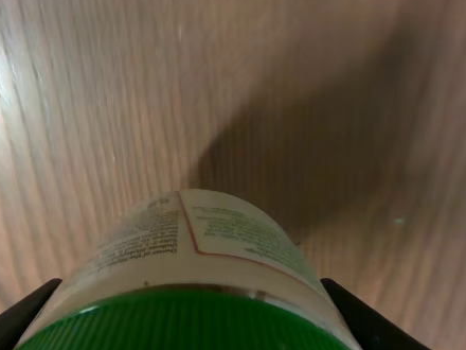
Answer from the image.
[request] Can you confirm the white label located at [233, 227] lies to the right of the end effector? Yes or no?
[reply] Yes.
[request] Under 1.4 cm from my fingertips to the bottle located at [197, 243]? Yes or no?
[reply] No.
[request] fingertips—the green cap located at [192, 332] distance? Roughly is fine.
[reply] 4 cm.
